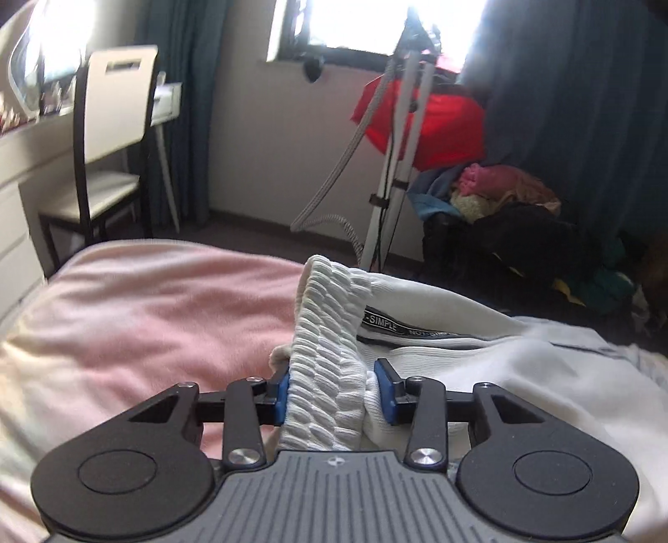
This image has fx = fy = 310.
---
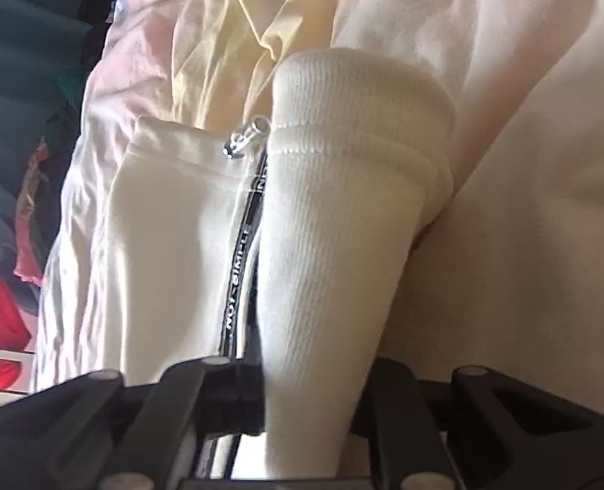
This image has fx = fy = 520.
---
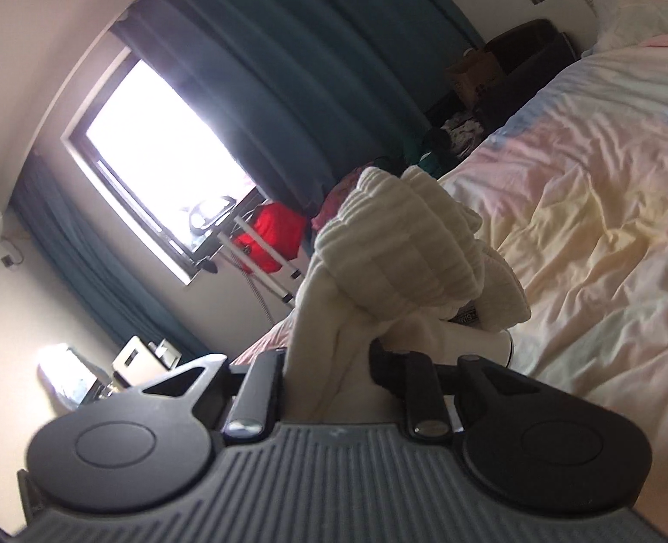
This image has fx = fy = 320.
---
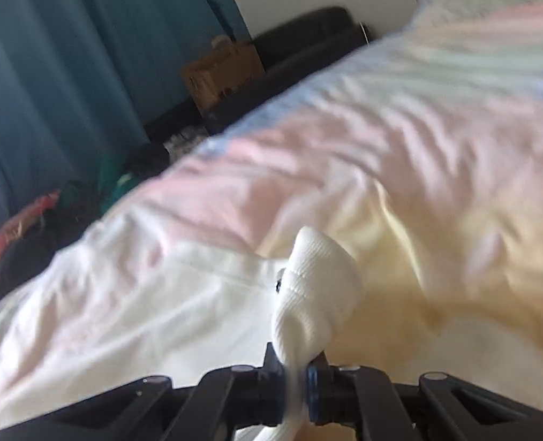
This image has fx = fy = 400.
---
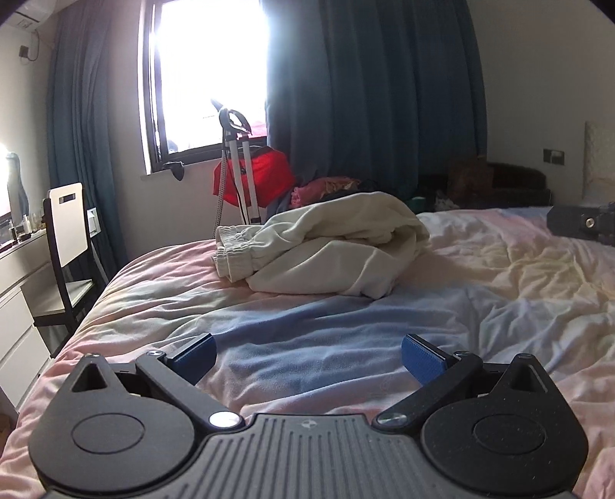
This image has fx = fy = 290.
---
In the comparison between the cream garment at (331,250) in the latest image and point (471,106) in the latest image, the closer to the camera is the cream garment at (331,250) in the latest image.
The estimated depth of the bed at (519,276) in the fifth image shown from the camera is 443 mm.
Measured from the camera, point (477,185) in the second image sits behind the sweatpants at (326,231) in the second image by 49 mm.
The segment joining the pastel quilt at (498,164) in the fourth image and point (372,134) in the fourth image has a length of 149 mm.
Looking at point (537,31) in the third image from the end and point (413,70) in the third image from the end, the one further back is point (413,70) in the third image from the end.
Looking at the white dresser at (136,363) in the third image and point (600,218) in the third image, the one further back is the white dresser at (136,363) in the third image.
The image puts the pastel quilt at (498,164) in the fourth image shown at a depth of 269 mm.
